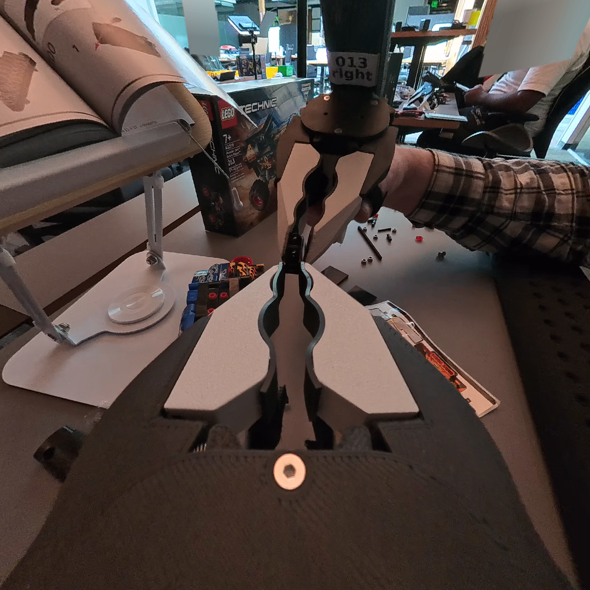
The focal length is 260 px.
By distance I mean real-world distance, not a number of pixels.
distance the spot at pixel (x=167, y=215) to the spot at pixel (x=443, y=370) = 51.3 centimetres.
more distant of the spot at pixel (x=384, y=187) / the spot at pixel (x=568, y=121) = The spot at pixel (x=568, y=121).
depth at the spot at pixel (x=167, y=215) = 49.2 centimetres.
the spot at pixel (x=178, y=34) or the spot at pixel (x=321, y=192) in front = The spot at pixel (x=321, y=192).
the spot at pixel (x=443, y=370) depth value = 24.9 centimetres.
